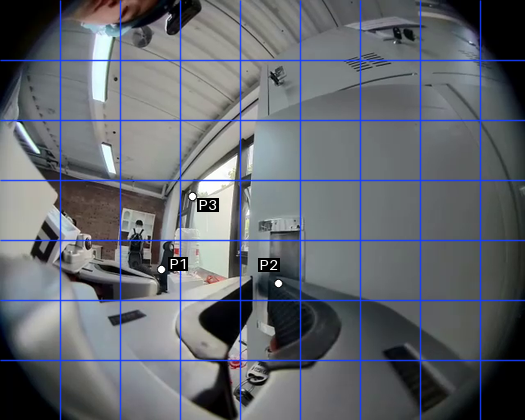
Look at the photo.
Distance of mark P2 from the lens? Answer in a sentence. I'd estimate 0.09 metres.
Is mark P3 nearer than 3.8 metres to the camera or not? Yes.
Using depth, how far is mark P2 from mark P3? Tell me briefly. 2.98 metres
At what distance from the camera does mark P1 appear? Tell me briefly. 1.63 metres.
